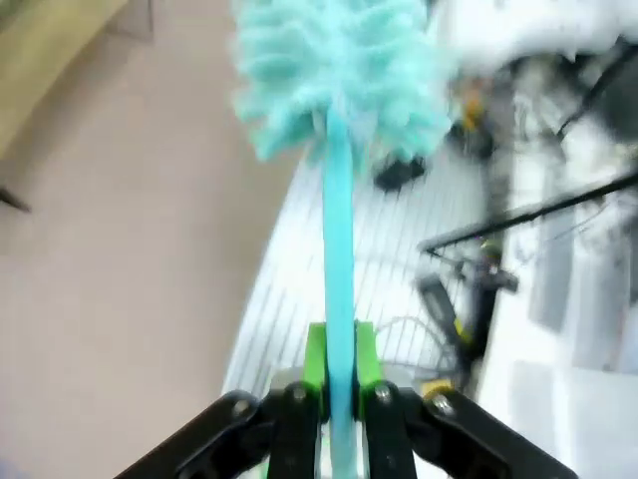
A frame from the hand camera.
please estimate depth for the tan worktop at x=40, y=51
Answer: 33.0cm
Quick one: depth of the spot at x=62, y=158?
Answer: 46.3cm
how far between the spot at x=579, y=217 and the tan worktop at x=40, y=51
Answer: 126.5cm
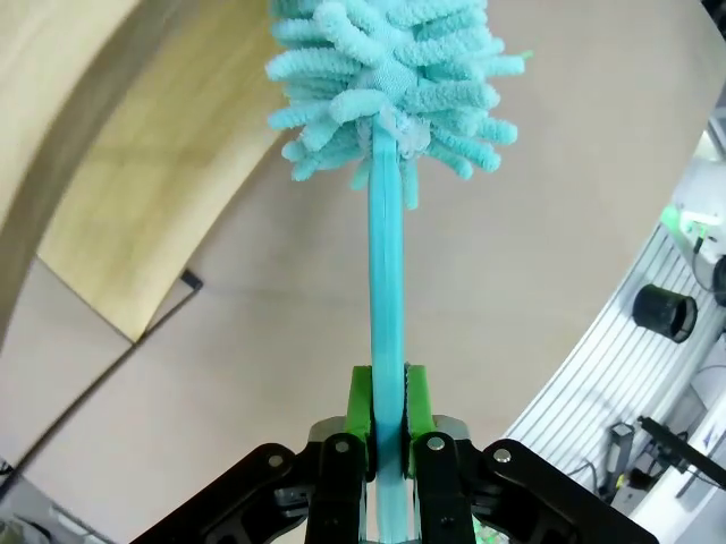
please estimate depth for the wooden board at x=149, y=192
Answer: 20.3cm
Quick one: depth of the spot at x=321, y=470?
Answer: 9.2cm
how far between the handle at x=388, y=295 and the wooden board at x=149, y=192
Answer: 16.1cm
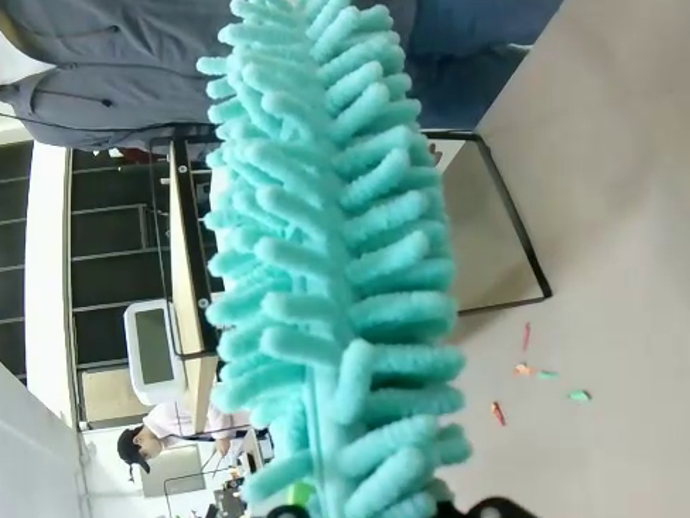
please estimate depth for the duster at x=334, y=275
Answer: 11.1cm
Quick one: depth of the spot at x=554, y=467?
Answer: 48.6cm
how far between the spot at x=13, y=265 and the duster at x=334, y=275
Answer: 558.3cm
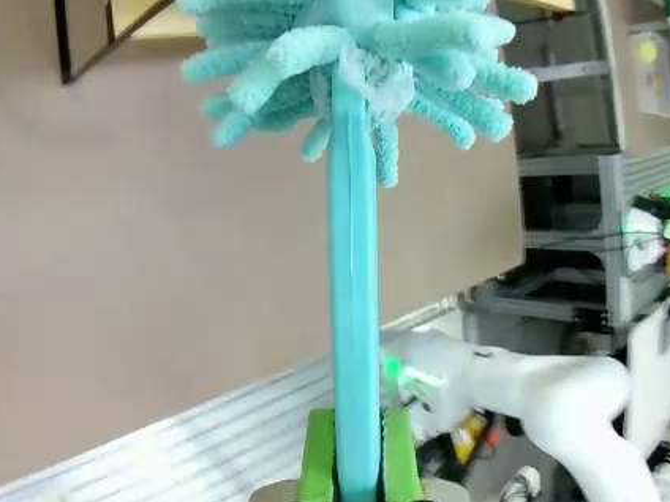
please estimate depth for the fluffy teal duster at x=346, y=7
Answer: 11.5cm
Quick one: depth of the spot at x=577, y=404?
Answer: 78.5cm
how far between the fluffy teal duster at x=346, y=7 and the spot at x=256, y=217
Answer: 58.2cm
